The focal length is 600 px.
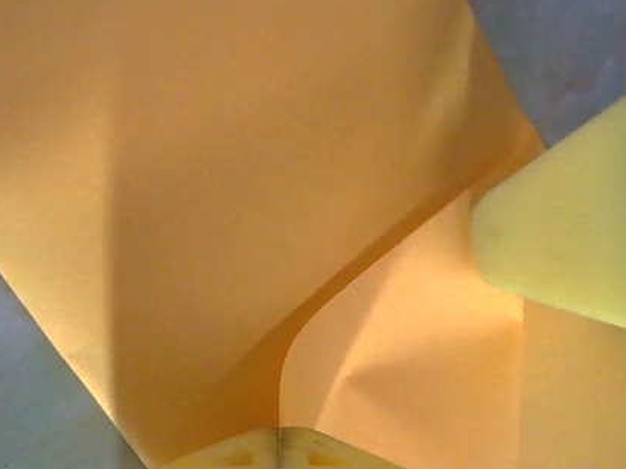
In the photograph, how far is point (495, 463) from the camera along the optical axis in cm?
11.5

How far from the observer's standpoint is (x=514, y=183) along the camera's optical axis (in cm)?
9.8

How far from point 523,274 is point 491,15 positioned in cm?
5.8

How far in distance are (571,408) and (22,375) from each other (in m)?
0.104

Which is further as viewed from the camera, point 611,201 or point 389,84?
point 389,84

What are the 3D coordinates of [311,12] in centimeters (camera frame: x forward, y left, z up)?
(10.6, 0.0, 3.9)

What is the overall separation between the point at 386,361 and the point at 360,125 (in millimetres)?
42

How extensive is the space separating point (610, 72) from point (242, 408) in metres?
0.111

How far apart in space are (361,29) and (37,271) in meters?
0.070

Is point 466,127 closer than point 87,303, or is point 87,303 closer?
point 87,303

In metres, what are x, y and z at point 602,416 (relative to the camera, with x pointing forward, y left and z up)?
(0.129, -0.060, -0.038)

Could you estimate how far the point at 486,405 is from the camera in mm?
115

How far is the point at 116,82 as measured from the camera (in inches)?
3.52

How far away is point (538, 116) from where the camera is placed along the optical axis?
129 mm

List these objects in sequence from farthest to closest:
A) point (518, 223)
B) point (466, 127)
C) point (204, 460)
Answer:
point (466, 127) → point (518, 223) → point (204, 460)

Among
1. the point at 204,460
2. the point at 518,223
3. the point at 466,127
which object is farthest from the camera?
the point at 466,127

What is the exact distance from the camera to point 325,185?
0.340 ft

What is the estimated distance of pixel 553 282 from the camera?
0.092 m

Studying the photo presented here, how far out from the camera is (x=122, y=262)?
0.088m

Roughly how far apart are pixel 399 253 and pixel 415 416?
0.095 ft

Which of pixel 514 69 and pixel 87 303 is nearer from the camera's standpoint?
pixel 87 303

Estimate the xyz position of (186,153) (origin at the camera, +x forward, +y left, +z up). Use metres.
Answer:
(0.093, 0.020, 0.013)

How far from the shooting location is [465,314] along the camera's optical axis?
11.4 centimetres
